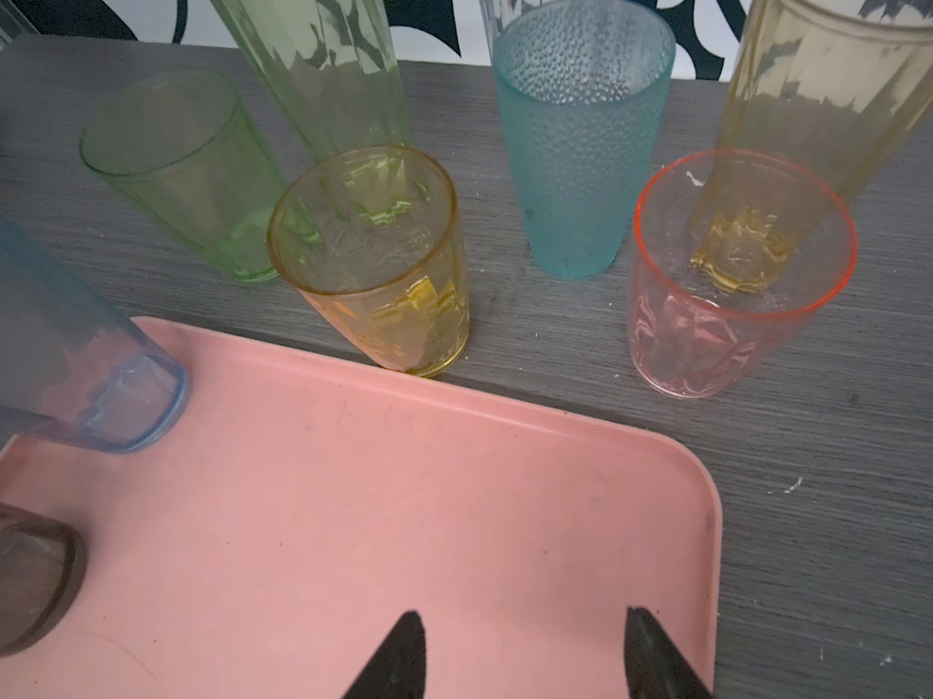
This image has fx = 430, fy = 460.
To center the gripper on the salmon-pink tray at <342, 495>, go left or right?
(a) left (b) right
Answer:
(a)
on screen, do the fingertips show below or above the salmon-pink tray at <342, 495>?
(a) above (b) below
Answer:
(b)
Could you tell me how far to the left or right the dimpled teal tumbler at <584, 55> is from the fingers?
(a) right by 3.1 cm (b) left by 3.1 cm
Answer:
(a)
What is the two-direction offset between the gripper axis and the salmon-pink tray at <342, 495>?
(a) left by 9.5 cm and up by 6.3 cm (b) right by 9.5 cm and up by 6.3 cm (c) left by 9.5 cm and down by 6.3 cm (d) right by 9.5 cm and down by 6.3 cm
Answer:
(c)
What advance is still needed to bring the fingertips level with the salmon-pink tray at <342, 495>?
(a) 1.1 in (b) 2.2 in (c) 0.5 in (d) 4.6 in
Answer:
(d)
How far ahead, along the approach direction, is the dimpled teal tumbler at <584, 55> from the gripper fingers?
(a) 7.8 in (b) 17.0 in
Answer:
(a)
